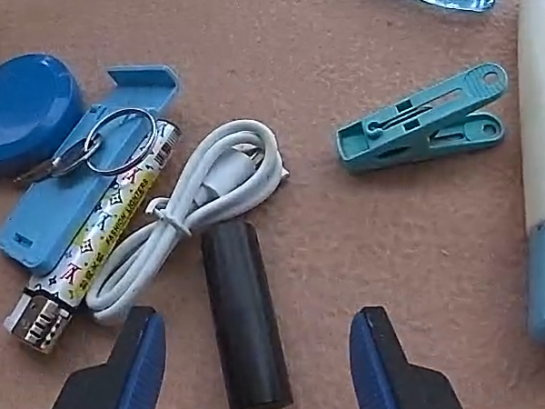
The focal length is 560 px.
Would a robot that believes the teal clothespin at (x=441, y=122) is further right than the patterned lighter at (x=48, y=302) in this view be mistaken?
A) no
B) yes
A
Which direction, right or left, would the patterned lighter at (x=48, y=302) need to go to end up on the other side of the teal clothespin at (x=441, y=122) as seen by the camera?
A) left
B) right
B
Where should a robot be, right or left of the blue holder at (x=37, y=233), to pull it away from the side edge of the picture it's nearest?
A) right
B) left
A
After applying np.flipud to the image, which would appear higher, the patterned lighter at (x=48, y=302) or the teal clothespin at (x=441, y=122)?
A) the teal clothespin
B) the patterned lighter
B
